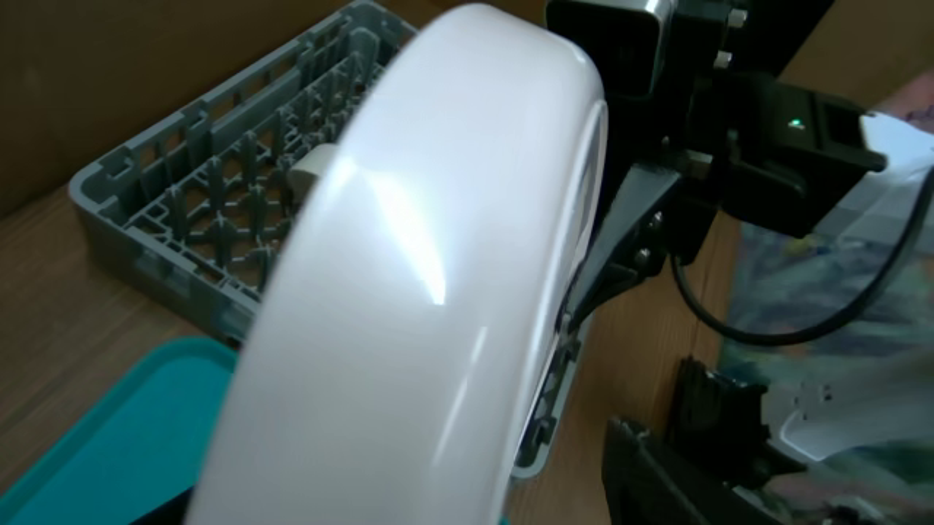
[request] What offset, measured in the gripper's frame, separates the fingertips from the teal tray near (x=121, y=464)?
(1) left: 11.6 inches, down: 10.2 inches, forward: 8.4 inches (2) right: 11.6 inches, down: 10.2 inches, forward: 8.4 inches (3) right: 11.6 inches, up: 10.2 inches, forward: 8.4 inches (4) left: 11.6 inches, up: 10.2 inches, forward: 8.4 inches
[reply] 1
